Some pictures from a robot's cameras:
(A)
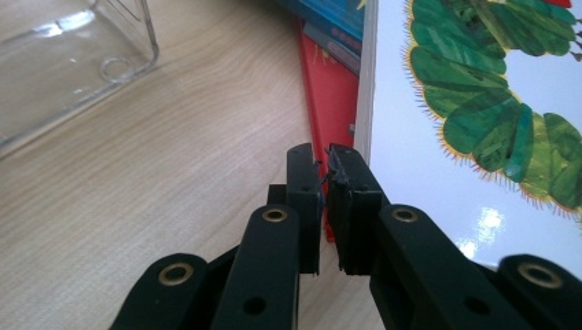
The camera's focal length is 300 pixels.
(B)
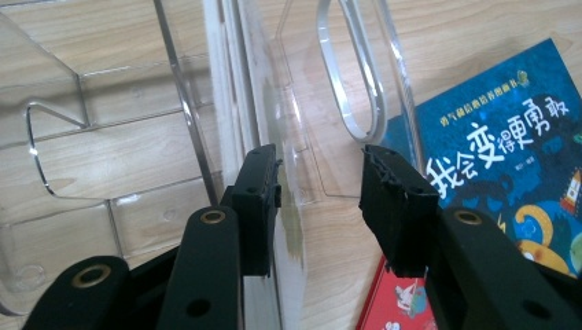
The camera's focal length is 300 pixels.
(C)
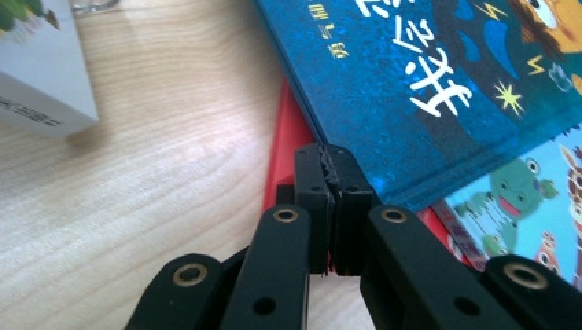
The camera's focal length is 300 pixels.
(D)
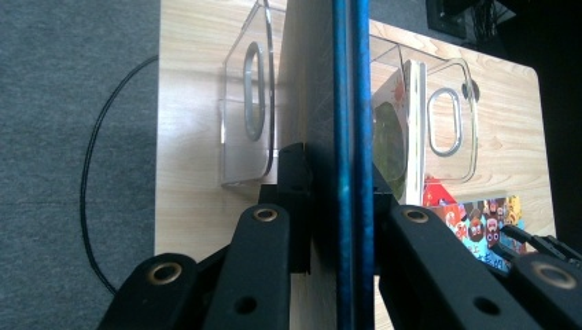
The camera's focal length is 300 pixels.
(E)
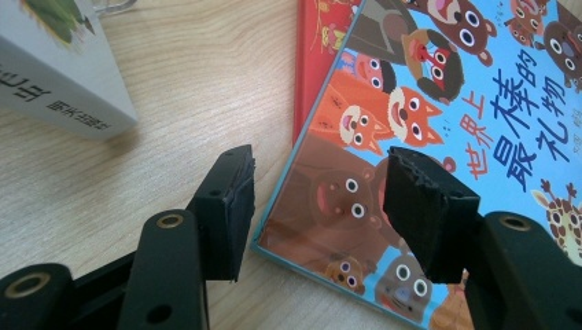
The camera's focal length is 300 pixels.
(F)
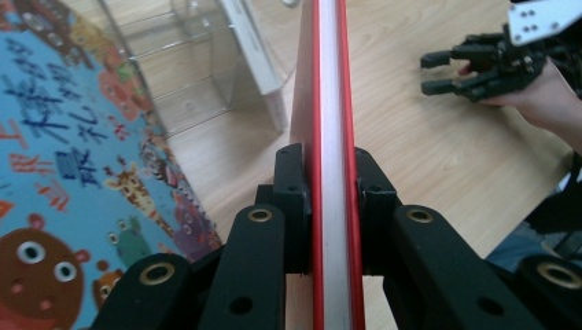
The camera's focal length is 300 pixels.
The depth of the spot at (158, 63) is 13.6 inches.
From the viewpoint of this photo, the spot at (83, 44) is 10.1 inches away.
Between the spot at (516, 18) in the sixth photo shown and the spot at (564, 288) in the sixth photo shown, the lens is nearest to the spot at (564, 288) in the sixth photo shown.
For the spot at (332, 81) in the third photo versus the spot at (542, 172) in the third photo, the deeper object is the spot at (542, 172) in the third photo.
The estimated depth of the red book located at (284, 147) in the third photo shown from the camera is 4.4 inches.
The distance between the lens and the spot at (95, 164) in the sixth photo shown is 7.3 inches.
